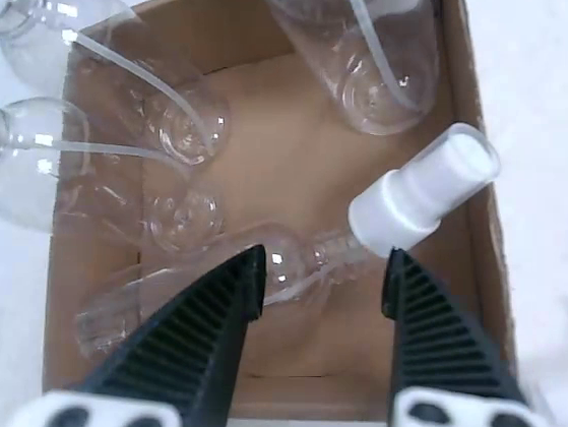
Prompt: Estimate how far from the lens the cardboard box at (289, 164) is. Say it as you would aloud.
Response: Twenty-two centimetres.

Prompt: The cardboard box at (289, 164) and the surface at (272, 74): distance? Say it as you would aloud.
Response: Five centimetres.

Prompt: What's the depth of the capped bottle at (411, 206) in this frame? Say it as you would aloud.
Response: Fifteen centimetres.

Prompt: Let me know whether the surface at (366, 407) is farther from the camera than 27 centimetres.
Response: No.

